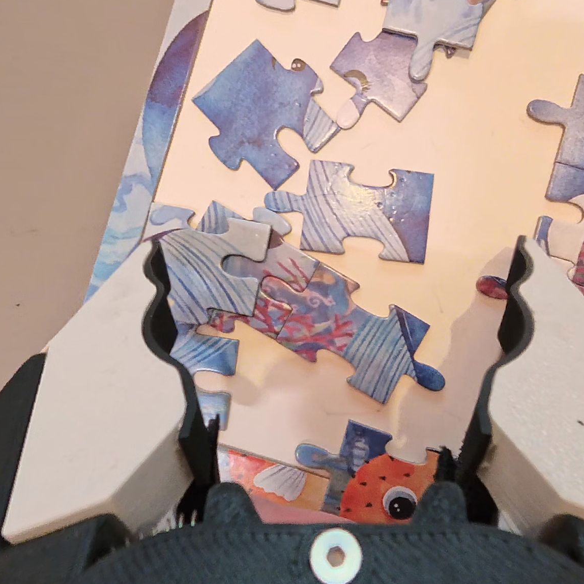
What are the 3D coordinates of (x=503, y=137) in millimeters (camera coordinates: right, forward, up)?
(80, 142, 58)

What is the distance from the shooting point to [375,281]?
5.92 inches

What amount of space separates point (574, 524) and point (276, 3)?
17.7cm

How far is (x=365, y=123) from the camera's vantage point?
149 mm

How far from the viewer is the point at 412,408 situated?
15.0 centimetres

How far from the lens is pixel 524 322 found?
87mm

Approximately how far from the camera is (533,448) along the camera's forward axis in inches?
2.45

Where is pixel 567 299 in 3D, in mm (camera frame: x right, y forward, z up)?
(67, 91, -2)

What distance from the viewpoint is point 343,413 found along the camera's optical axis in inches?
6.04

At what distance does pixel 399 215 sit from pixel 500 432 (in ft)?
0.322

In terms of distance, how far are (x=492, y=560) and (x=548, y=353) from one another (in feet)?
0.151

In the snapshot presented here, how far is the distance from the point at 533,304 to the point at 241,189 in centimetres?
10.8

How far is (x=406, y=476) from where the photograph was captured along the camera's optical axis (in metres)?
0.151

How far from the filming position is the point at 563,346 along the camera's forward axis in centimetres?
7.9

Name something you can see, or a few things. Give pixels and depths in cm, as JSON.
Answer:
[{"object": "orange fish", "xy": [384, 488], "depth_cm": 15.2}]
